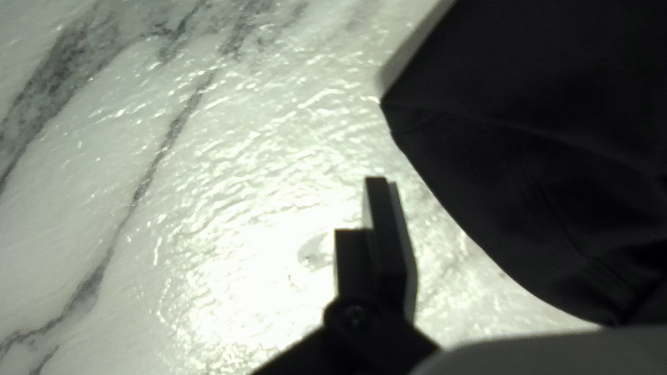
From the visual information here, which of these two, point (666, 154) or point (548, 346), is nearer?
point (548, 346)

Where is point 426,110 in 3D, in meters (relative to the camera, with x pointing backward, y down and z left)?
(-0.207, -0.026, -0.031)

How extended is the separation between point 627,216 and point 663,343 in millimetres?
157

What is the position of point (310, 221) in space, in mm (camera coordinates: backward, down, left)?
(-233, 13, 9)

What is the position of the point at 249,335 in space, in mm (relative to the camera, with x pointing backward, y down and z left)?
(-255, 64, 36)

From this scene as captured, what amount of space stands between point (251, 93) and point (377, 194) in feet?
0.305

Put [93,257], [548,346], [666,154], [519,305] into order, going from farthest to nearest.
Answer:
[519,305]
[93,257]
[666,154]
[548,346]

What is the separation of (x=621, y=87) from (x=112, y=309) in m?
0.210

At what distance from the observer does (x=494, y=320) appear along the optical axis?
0.262 meters

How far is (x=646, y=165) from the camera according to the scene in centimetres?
20.9

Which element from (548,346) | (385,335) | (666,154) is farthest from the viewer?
(666,154)

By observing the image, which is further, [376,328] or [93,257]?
[93,257]

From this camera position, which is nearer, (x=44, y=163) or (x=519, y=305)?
(x=44, y=163)

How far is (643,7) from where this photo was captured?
195 millimetres

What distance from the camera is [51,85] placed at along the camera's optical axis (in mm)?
202

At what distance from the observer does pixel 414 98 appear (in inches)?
7.95

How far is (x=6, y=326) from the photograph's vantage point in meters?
0.242

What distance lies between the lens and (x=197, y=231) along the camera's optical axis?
0.758 feet

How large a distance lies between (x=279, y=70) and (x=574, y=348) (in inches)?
5.98

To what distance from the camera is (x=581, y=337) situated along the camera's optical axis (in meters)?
0.078

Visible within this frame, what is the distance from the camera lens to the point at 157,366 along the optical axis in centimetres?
25.8

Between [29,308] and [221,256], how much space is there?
0.083 metres

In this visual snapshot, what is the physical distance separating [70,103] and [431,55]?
0.123 m
